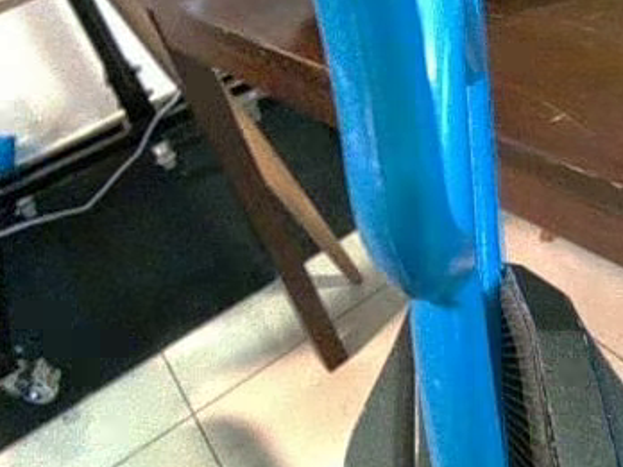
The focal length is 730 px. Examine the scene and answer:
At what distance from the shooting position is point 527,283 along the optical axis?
3.58 inches

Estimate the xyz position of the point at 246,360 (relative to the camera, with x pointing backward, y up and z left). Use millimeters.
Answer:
(-1301, -217, 109)

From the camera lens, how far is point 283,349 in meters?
1.283

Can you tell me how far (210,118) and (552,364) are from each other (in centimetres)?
88.7

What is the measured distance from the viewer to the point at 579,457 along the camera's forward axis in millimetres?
69

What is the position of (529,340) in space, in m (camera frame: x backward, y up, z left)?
(-0.081, -0.012, -0.025)

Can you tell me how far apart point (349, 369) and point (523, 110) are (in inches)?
36.10

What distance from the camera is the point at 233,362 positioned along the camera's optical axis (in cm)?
131.0

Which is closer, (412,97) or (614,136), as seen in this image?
(412,97)

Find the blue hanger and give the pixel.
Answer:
(425, 115)

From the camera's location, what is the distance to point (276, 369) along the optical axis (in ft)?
4.127

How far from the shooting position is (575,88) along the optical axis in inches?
12.77

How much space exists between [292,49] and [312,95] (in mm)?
37

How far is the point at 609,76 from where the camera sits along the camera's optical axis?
0.322 meters

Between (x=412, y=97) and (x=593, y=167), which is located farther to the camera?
(x=593, y=167)

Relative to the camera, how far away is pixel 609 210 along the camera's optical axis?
0.897 ft

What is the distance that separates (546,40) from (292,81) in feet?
0.556

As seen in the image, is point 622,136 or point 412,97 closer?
point 412,97
